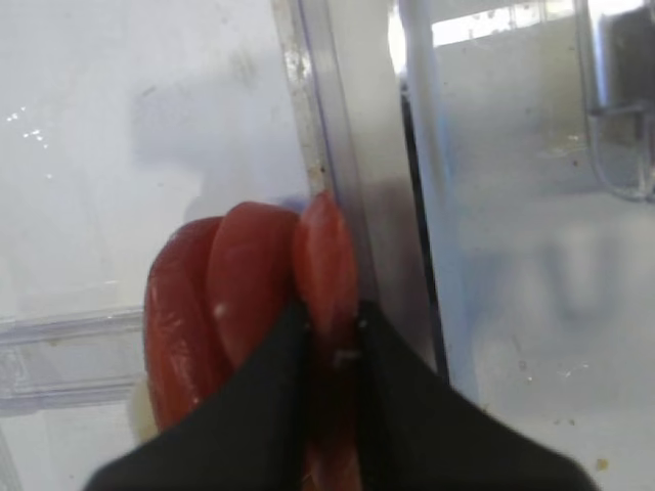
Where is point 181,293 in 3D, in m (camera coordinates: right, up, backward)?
(-0.036, -0.018, -0.124)

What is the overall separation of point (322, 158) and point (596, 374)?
0.365 ft

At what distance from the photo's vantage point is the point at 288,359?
0.089 meters

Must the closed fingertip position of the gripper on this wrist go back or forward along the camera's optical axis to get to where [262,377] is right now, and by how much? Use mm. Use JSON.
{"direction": "back", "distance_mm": 39}

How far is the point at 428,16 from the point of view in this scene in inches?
5.77

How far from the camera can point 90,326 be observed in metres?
0.197

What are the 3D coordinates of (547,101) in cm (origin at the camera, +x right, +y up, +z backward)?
(6.3, 3.5, -14.6)

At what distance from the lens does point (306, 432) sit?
4.02 inches

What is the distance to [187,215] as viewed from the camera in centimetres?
17.8

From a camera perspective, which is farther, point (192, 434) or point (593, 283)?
point (593, 283)

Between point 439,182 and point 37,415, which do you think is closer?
point 439,182

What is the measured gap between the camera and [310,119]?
6.36 inches

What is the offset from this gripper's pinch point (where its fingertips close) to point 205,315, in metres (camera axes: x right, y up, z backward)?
(-0.031, 0.005, -0.001)

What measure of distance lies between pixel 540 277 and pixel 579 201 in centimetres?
2.6

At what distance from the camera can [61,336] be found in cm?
20.0

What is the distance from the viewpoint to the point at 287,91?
0.161 m

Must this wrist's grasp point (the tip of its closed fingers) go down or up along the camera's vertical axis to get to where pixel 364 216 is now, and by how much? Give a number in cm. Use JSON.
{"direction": "up", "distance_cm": 3.0}

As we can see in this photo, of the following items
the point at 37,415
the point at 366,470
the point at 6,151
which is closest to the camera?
the point at 366,470

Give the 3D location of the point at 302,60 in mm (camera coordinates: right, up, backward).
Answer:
(-8, 51, -158)

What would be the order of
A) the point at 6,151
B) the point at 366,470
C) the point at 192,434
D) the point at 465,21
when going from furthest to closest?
the point at 6,151
the point at 465,21
the point at 366,470
the point at 192,434

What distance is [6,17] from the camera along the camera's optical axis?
175 mm

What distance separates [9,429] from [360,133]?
7.77 inches

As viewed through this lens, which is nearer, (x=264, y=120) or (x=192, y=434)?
(x=192, y=434)

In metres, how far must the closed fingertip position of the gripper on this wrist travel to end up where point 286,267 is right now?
0.023

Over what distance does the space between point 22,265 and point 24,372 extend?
4.7cm

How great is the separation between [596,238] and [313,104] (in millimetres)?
95

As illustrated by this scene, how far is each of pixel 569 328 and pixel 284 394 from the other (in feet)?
0.382
